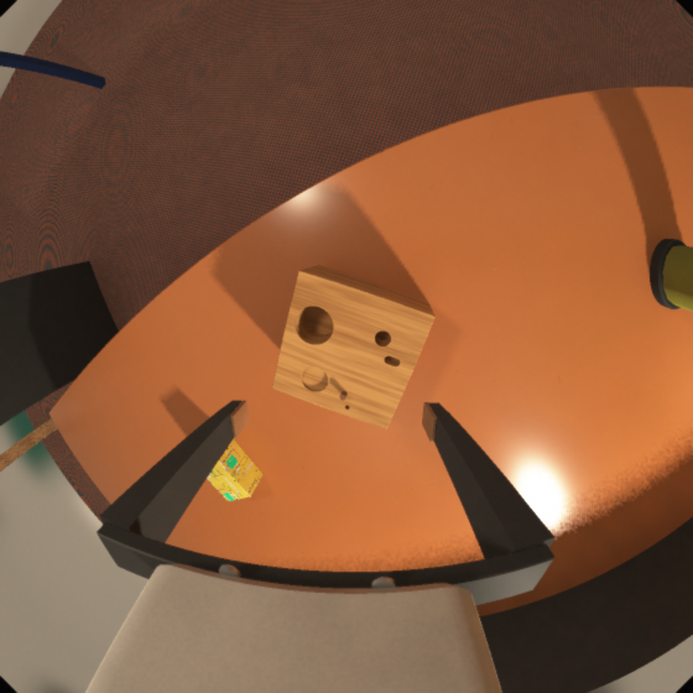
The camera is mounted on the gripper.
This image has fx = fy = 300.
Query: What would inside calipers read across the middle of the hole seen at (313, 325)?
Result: 3.4 centimetres
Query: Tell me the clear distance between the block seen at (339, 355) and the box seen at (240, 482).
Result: 16.6 centimetres
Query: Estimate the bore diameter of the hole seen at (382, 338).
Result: 1.4 centimetres
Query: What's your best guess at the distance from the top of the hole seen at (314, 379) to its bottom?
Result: 0.3 centimetres
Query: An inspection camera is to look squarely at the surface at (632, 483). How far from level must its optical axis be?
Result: 90 deg
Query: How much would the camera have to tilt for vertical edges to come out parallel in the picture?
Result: 68 deg
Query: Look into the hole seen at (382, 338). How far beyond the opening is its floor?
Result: 1.6 centimetres
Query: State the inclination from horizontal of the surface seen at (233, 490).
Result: 1 deg
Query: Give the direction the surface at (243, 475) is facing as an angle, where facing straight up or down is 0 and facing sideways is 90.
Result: 89 deg
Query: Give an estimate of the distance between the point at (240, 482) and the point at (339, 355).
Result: 25.7 centimetres
